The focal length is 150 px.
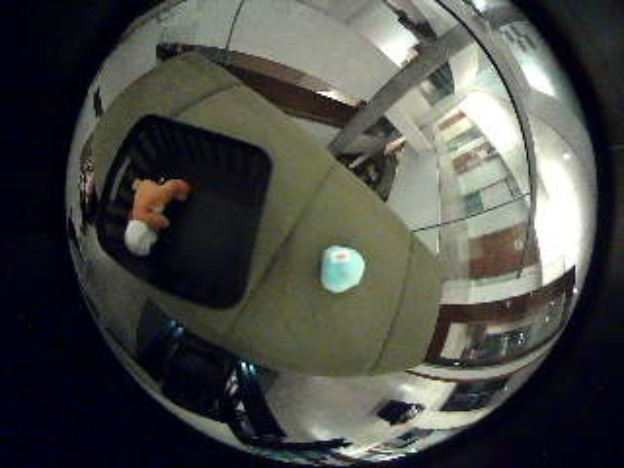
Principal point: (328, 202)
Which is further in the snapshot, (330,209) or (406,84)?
(406,84)

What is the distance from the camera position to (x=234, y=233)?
1.012 ft

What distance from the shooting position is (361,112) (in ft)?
13.71

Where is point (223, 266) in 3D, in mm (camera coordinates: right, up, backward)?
(-246, -155, -269)

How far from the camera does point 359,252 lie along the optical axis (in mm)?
500

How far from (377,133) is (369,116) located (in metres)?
1.34

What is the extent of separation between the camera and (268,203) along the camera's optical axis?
0.39 meters

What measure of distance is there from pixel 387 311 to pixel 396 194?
153.66 inches

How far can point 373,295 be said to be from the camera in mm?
467

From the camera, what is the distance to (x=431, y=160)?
3698 mm

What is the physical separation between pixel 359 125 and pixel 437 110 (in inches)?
126.99

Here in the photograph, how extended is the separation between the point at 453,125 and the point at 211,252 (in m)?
6.62

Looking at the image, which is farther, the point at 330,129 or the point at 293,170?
the point at 330,129

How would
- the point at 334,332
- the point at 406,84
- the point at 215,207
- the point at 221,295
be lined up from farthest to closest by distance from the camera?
1. the point at 406,84
2. the point at 334,332
3. the point at 215,207
4. the point at 221,295

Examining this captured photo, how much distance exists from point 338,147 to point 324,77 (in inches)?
111.49

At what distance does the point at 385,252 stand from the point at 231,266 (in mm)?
553

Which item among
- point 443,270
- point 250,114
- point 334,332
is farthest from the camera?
point 443,270

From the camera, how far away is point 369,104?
3857 mm

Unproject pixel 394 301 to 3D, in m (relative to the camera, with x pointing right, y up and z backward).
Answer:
(0.281, -0.440, -0.512)

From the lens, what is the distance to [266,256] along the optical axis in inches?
13.41

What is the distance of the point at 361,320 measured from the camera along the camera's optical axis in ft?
1.33

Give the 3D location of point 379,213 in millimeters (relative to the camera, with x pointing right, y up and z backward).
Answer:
(222, -64, -630)

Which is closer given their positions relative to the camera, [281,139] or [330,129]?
[281,139]
